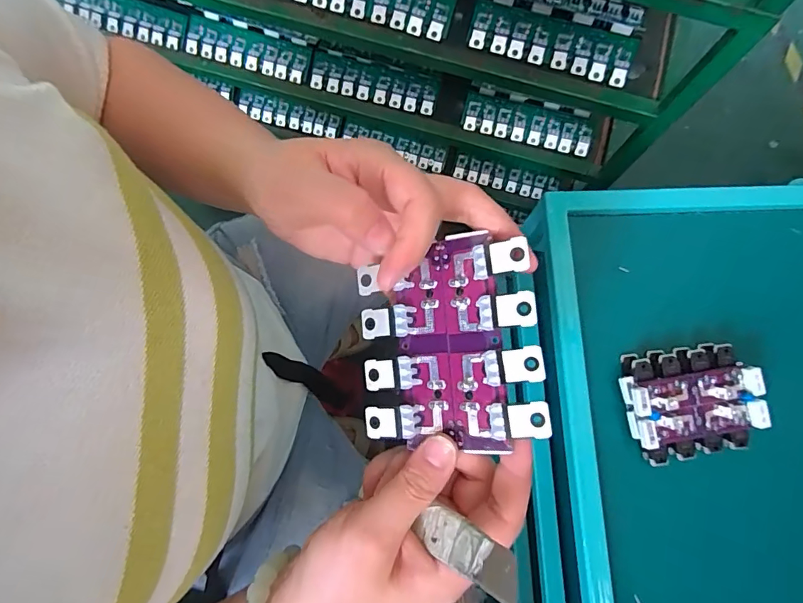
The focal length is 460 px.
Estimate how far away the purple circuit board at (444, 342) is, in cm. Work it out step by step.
Edges: (476, 230), (474, 453)
Physical size ≈ 10.9 cm
Size in the image = √((476 − 474)² + (453 − 230)²) = 223 px
Depth = focal length × physical size ÷ size in the image = 460 × 10.9 ÷ 223 = 22.5 cm
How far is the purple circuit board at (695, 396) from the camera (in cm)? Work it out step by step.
Edges: (625, 413), (766, 384)
Physical size ≈ 12.3 cm
Size in the image = √((766 − 625)² + (413 − 384)²) = 144 px
Depth = focal length × physical size ÷ size in the image = 460 × 12.3 ÷ 144 = 39.3 cm
